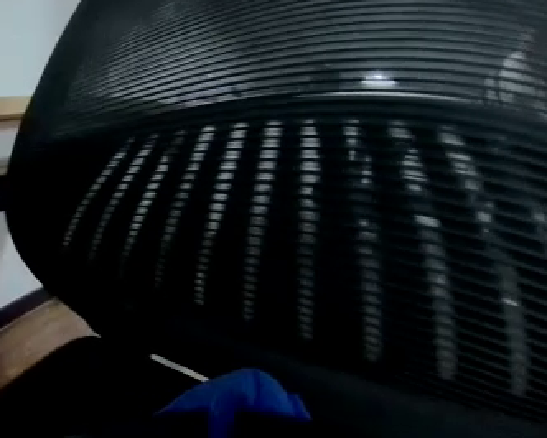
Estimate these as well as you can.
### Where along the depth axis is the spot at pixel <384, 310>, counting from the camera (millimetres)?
90

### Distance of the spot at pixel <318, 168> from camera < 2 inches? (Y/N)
N

